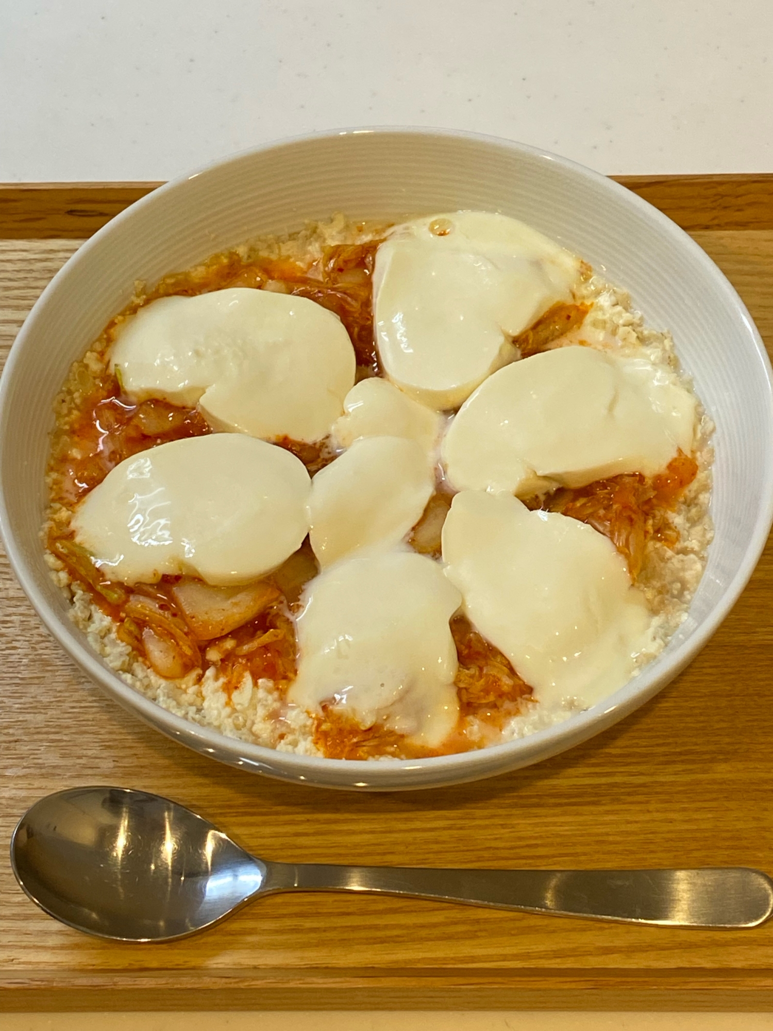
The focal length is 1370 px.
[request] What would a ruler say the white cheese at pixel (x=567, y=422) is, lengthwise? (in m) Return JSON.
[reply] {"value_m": 0.068}
